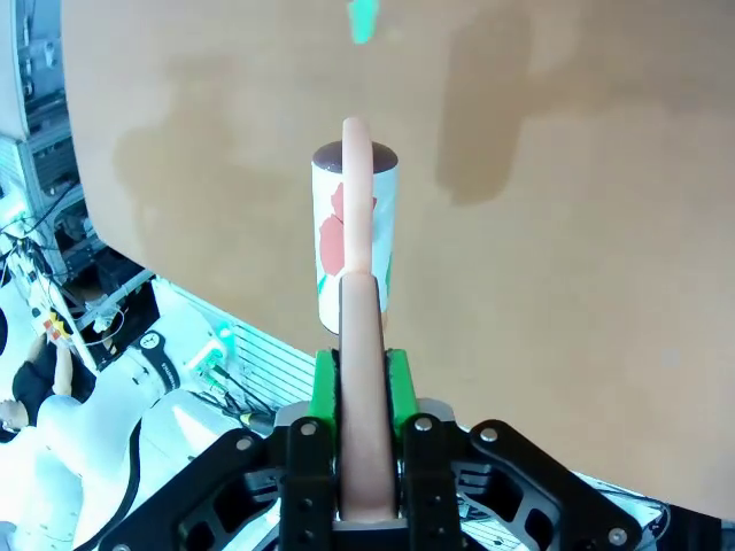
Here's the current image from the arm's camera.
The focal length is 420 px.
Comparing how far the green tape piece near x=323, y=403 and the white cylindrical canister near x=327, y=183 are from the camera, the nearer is the green tape piece.
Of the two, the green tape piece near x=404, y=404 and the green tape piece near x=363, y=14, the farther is the green tape piece near x=363, y=14.
